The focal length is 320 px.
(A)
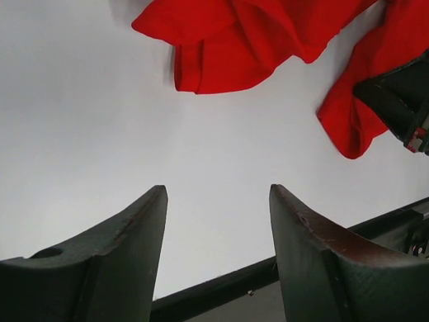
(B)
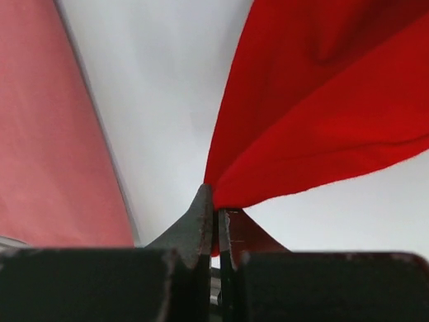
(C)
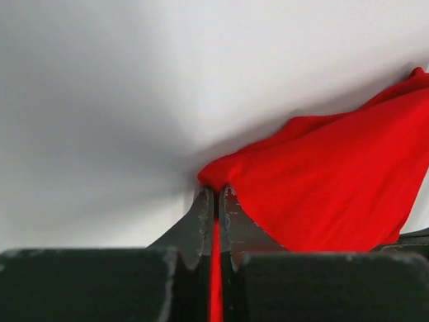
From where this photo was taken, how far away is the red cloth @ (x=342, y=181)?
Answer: 190 mm
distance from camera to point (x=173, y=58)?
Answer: 113 mm
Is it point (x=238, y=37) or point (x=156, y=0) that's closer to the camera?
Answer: Point (x=156, y=0)
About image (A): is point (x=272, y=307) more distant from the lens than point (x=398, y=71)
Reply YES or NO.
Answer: YES
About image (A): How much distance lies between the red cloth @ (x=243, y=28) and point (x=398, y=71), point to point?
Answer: 124 mm
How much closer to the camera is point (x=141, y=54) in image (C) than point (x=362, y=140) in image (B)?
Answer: 41 mm
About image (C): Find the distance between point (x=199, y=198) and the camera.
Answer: 125 mm
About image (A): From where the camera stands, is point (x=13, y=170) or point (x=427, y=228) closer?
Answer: Point (x=13, y=170)
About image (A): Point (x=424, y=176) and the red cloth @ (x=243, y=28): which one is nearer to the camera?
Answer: The red cloth @ (x=243, y=28)
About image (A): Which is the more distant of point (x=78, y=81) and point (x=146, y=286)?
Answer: Point (x=78, y=81)
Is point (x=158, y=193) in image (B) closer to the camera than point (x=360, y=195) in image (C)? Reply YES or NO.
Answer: NO
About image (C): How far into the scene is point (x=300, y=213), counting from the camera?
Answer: 182 mm
